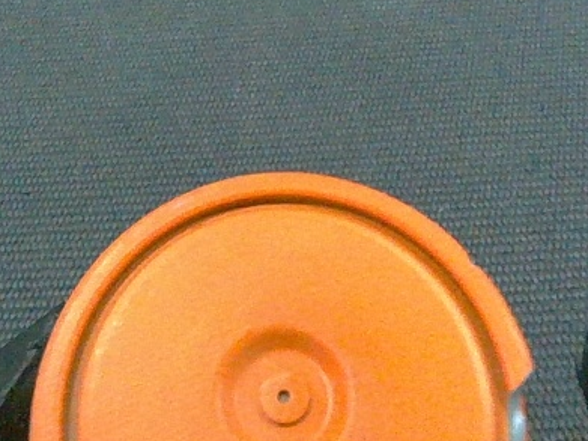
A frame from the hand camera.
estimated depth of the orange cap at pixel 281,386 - 2.8 in
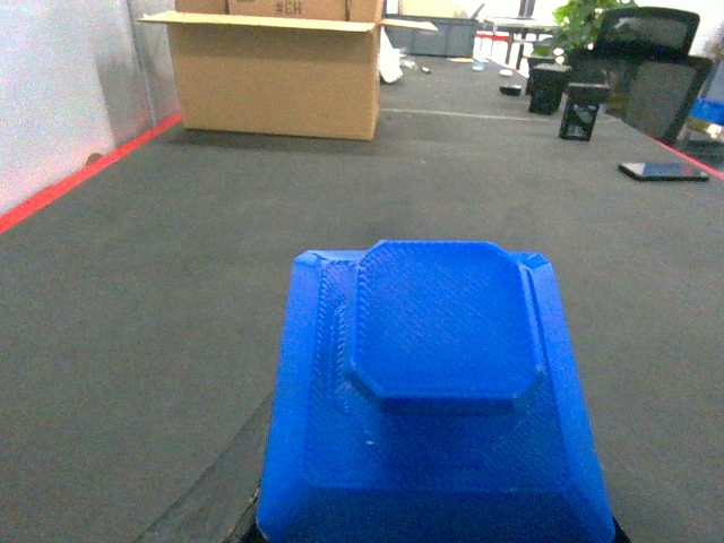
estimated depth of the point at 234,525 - 2.4 in
